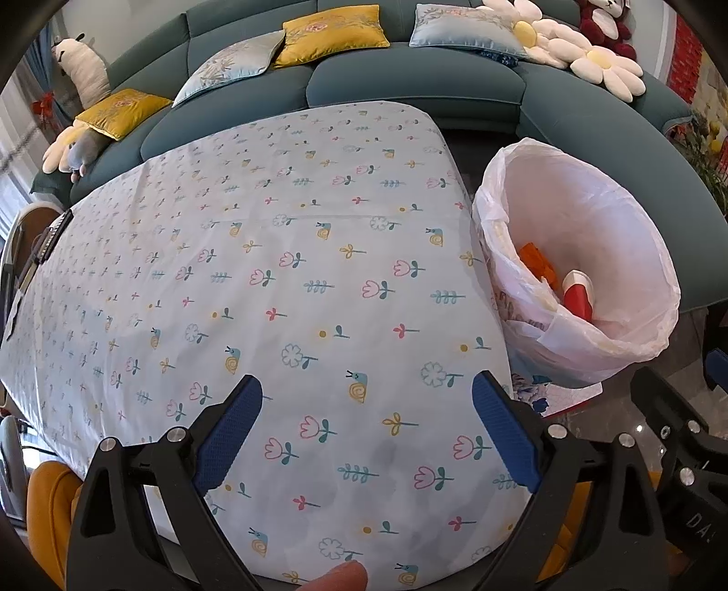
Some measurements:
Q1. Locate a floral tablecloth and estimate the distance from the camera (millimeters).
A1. (x=272, y=296), 214 mm

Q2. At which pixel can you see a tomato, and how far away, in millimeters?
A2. There isn't a tomato in this view.

